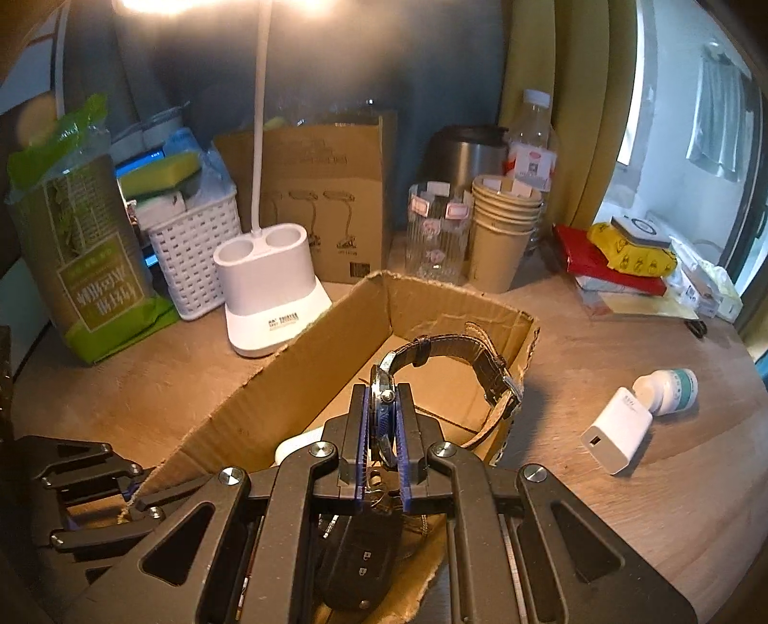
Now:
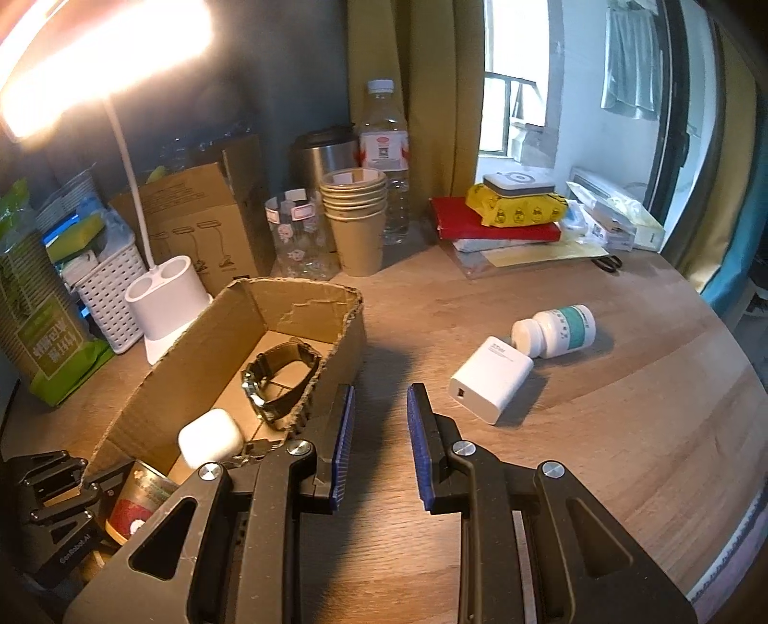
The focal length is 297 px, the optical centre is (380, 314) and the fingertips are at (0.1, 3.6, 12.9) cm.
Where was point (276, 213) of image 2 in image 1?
[427, 204]
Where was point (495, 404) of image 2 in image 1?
[626, 456]
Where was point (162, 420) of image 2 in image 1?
[260, 430]
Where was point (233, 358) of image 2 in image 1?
[352, 362]
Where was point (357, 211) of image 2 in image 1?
[510, 226]
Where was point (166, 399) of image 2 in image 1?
[270, 405]
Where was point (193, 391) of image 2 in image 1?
[301, 397]
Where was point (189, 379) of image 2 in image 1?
[300, 383]
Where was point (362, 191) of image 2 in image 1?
[518, 206]
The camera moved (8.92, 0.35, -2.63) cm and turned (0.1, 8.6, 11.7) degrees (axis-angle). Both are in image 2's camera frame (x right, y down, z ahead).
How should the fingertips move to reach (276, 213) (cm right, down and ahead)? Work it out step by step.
In image 1: (427, 204)
Lens distortion: too large to triangulate
Estimated depth ≈ 27.9 cm
Right of the camera ≈ -10.6 cm
Down from the camera ≈ -10.4 cm
Offset = (right, down, depth) - fingertips = (-10.6, -10.4, 27.9) - (0.1, 3.6, 12.9) = (-10.7, -14.0, 15.0) cm
Between the fingers? no
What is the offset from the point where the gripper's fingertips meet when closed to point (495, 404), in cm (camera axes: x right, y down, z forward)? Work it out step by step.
In image 1: (626, 456)
Lens distortion: too large to triangulate
Estimated depth ≈ 19.0 cm
Right of the camera ≈ 8.0 cm
Down from the camera ≈ 6.3 cm
Offset = (right, down, depth) - fingertips = (8.0, 6.3, 19.0) - (0.1, 3.6, 12.9) = (7.9, 2.7, 6.1) cm
Between the fingers? no
